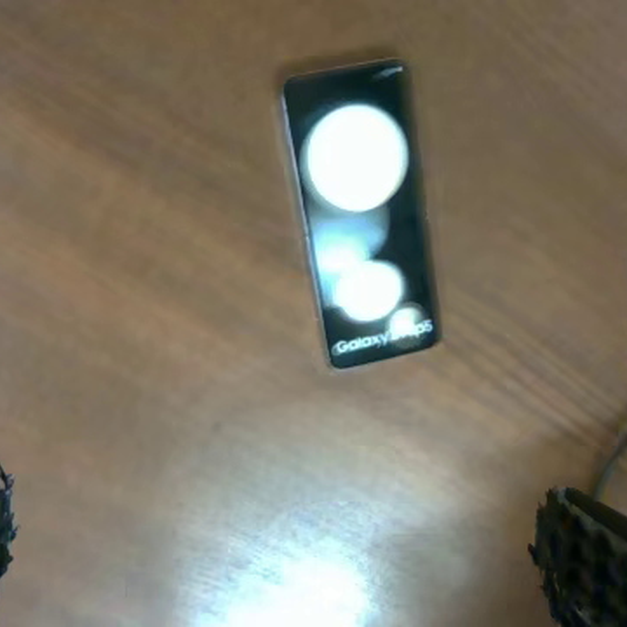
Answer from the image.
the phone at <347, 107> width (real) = 7.1 cm
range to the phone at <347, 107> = 31.2 cm
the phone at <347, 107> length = 16.8 cm
